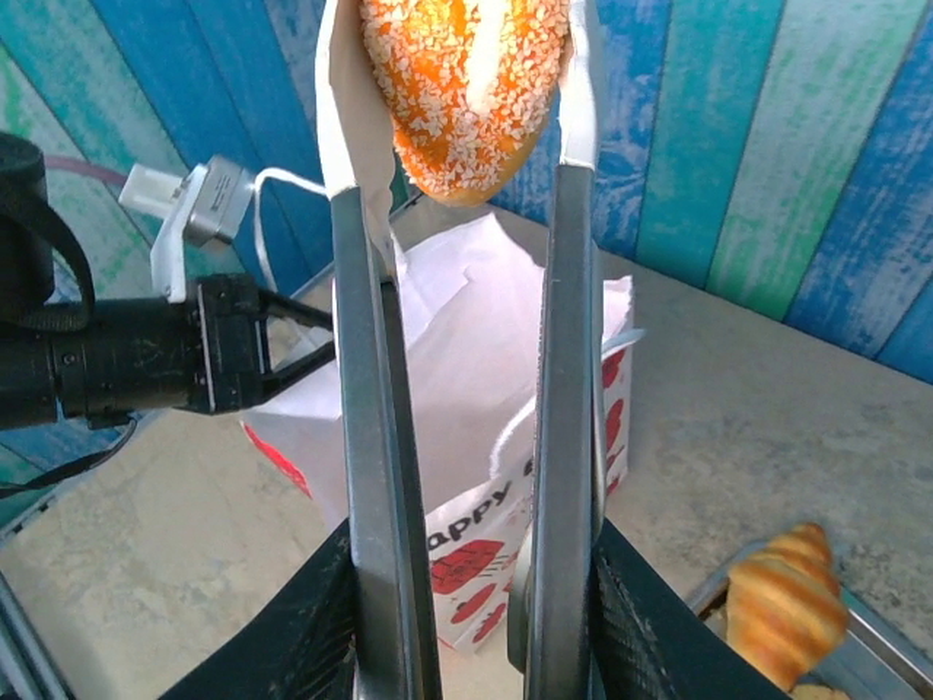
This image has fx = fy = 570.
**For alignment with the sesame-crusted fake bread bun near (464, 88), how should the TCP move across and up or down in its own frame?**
3 millimetres left / 65 millimetres up.

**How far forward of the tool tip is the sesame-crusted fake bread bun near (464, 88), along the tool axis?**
78 millimetres.

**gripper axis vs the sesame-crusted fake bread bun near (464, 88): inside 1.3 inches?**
No.

